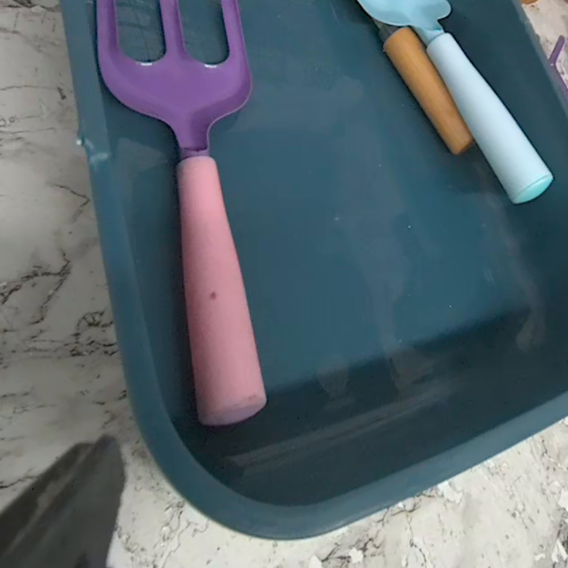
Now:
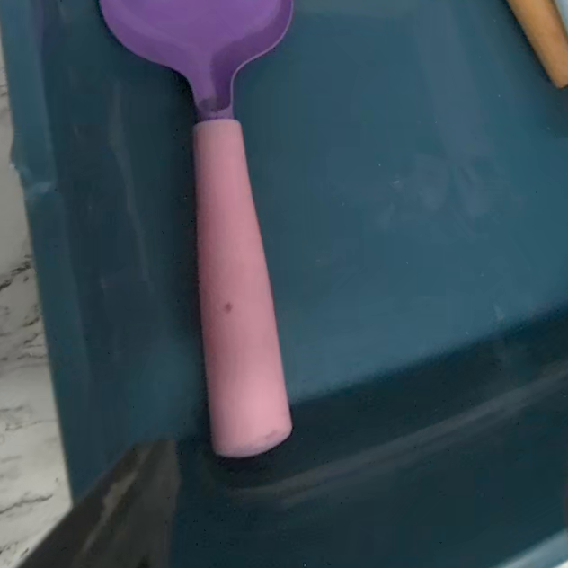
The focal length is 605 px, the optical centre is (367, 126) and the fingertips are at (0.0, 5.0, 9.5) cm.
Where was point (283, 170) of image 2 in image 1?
[244, 208]
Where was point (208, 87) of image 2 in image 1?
[187, 136]
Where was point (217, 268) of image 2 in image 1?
[201, 266]
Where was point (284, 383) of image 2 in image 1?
[258, 363]
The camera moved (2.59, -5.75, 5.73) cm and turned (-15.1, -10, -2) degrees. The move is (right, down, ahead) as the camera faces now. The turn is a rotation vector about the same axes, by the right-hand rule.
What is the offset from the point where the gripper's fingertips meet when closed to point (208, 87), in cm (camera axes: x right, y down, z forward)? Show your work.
In image 1: (187, 136)
Lens distortion: small
Corrected for the turn = (187, 136) rotated by (15.1, 10, 2) degrees = (297, -29)
Disparity in y = -29 - 87 = -116 px
Pixels from centre = -29 - 126 = -155 px
Depth = (focal length * move down - pixels from centre * move ahead) / disparity = (605 * (-5.75) - (-155) * 5.73) / (-116) = (-3478.75 - (-888.15)) / (-116) = -2590.6 / (-116) = 22.3 cm
Right of the camera = (x - centre x) * depth / focal length = (208 - 367) * 22.3 / 605 = -5.9 cm
Down from the camera = (y - centre y) * depth / focal length = (87 - 126) * 22.3 / 605 = -1.4 cm
From the fingertips = (right, down, depth) - fingertips = (-5.9, -1.4, 22.3) - (0.0, 5.0, 9.5) = (-5.9, -6.4, 12.8) cm
If I closed now, would that point be between the fingertips? no
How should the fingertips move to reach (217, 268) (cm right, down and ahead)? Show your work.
In image 1: (201, 266)
Lens distortion: small
Corrected for the turn = (201, 266) rotated by (15.1, 10, 2) degrees = (312, 98)
Disparity in y = 98 - 268 = -170 px
Pixels from centre = 98 - 126 = -28 px
Depth = (focal length * move down - pixels from centre * move ahead) / disparity = (605 * (-5.75) - (-28) * 5.73) / (-170) = (-3478.75 - (-160.44)) / (-170) = -3318.31 / (-170) = 19.5 cm
Right of the camera ~ -4.9 cm
Down from the camera ~ 4.3 cm
From the fingertips = (right, down, depth) - fingertips = (-4.9, 4.3, 19.5) - (0.0, 5.0, 9.5) = (-4.9, -0.7, 10.0) cm
If I closed now, would that point be between the fingertips? no
